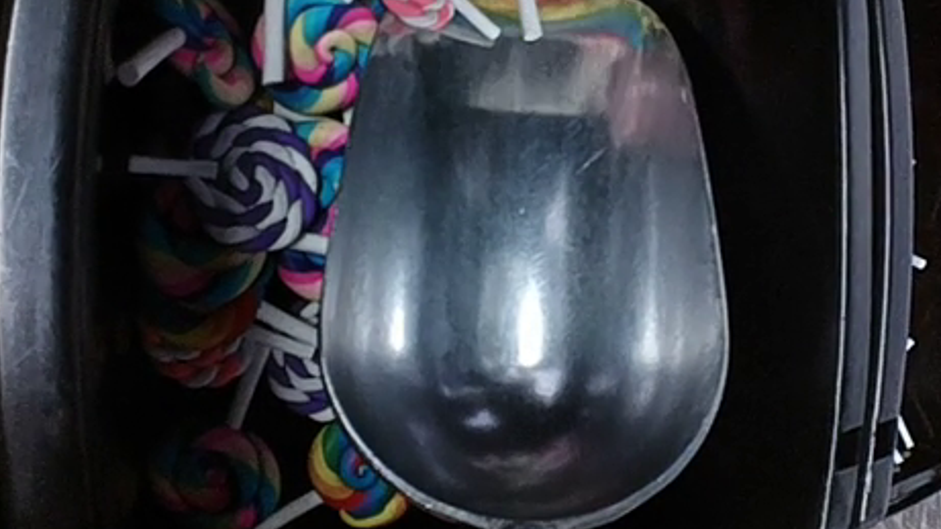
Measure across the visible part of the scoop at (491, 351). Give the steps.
Real size ≈ 5.8 cm
Opposite edges: (328, 372), (725, 321)
Size in pixels = √((725 - 328)² + (372 - 321)²) = 400 px
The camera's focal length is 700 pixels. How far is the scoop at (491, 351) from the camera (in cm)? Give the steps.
Depth = focal length · real size / size in pixels = 700 · 5.8 / 400 = 10.2 cm
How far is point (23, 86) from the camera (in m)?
0.066
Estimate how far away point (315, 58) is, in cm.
11.7
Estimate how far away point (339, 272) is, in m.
0.100
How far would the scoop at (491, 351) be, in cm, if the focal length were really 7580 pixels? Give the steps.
Depth = focal length · real size / size in pixels = 7580 · 5.8 / 400 = 109.9 cm
